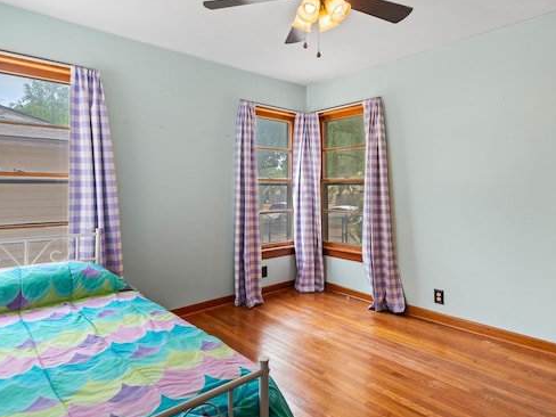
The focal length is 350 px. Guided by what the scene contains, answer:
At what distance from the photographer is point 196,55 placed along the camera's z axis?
10.8ft

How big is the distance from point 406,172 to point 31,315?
3220mm

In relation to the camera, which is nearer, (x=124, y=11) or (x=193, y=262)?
(x=124, y=11)

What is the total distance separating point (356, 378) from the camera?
232 cm

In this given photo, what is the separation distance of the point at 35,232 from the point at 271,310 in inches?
86.8

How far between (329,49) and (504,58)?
141 cm

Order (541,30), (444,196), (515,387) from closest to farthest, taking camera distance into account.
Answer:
(515,387)
(541,30)
(444,196)

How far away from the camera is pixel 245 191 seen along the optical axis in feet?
12.0

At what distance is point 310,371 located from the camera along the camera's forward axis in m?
2.41

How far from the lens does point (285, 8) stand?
242 centimetres

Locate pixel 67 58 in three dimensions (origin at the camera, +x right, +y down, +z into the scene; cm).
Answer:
(-163, -116, 263)

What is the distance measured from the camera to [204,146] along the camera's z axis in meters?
3.47

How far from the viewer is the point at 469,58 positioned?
3.01 metres

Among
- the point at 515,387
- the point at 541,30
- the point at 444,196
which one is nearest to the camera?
the point at 515,387

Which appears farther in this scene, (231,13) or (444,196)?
(444,196)

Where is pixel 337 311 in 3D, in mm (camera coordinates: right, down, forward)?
(604, 1046, 3569)

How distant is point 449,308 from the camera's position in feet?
10.6

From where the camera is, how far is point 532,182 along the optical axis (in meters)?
2.73

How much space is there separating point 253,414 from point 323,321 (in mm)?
2199

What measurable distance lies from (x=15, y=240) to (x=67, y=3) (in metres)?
1.71

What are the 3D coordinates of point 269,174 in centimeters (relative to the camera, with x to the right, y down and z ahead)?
(-11, -41, 420)

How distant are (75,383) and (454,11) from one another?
3162 mm

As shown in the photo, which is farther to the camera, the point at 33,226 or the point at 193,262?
the point at 193,262
